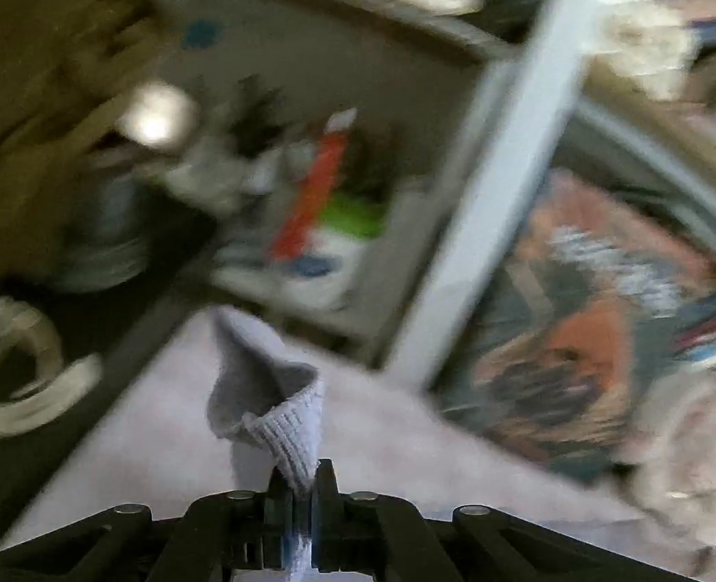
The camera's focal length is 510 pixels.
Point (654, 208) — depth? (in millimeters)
About 477 millimeters from the camera.
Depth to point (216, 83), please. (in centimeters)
Approximately 56.7 centimeters.
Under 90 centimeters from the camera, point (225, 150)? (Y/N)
Y.
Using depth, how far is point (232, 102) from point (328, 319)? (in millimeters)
I get 278 millimeters.
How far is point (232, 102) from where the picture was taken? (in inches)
That's 21.8 inches.
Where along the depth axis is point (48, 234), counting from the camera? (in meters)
Looks like 0.254 meters.
